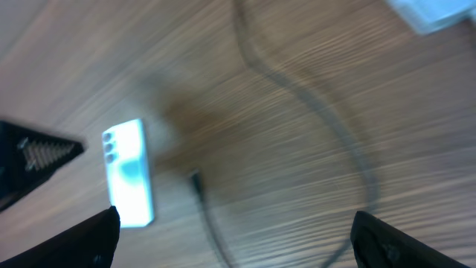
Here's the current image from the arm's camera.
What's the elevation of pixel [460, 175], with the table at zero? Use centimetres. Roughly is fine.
It's 0 cm up.
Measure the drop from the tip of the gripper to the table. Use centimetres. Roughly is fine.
The tips are 16 cm up.
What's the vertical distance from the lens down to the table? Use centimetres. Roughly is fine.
The camera is at 25 cm.
